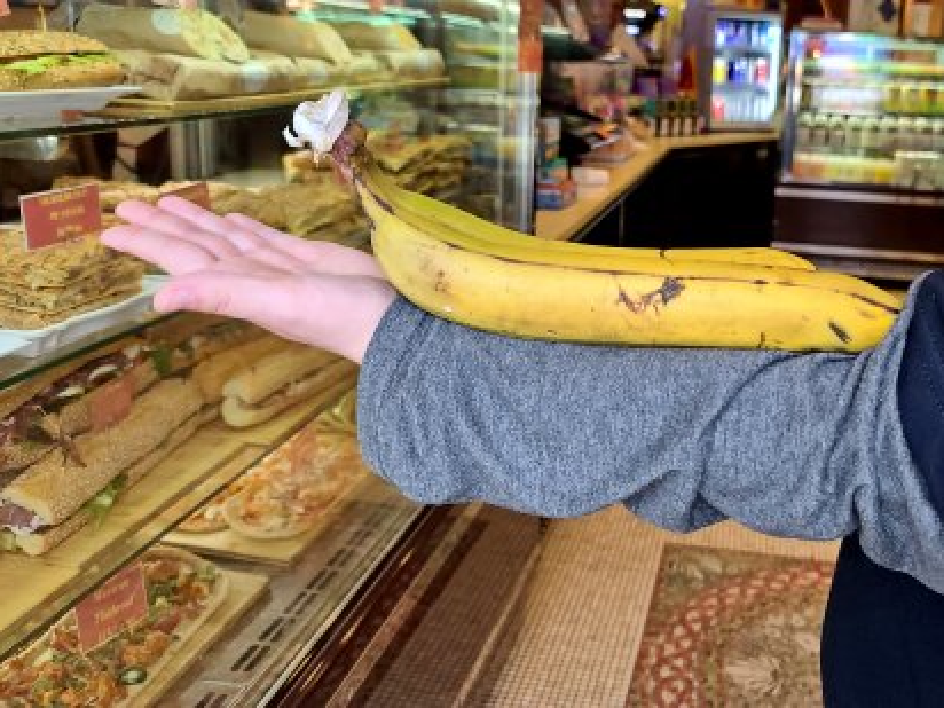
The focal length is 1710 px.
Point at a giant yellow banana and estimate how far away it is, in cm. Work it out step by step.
Location: (608, 289)
Edges: (374, 248), (883, 331)
Apparent size = sqrt((883 - 374)^2 + (331 - 248)^2) = 516 px
Actual size: about 28.7 cm
Depth = focal length * actual size / apparent size = 1710 * 28.7 / 516 = 95.1 cm
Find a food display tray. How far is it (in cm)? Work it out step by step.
Location: (269, 546)
Edges: (166, 541), (381, 484)
Apparent size = sqrt((381 - 166)^2 + (541 - 484)^2) = 222 px
Actual size: about 20.5 cm
Depth = focal length * actual size / apparent size = 1710 * 20.5 / 222 = 157.9 cm
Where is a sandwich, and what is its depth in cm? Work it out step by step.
Location: (280, 383)
Edges: (223, 406), (351, 363)
Apparent size = sqrt((351 - 223)^2 + (406 - 363)^2) = 135 px
Actual size: about 12.0 cm
Depth = focal length * actual size / apparent size = 1710 * 12.0 / 135 = 152.0 cm
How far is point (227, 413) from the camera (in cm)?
148.1
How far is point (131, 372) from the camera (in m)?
1.353
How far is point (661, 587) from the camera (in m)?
2.065
